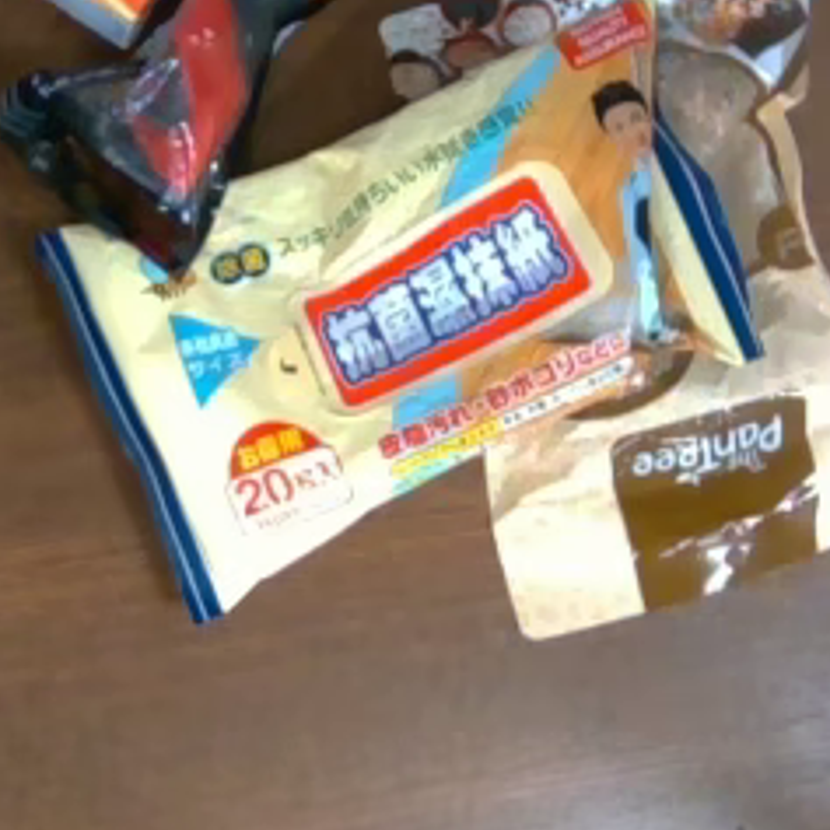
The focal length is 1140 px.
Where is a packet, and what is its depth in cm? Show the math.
Location: (393, 313)
Edges: (119, 430), (661, 193)
Size in the image = sqrt((661 - 119)**2 + (430 - 193)**2) = 592 px
Physical size ~ 18.4 cm
Distance from the camera = focal length * physical size / size in the image = 1140 * 18.4 / 592 = 35.4 cm
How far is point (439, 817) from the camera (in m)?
0.395
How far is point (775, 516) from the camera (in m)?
0.399
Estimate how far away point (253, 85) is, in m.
0.380
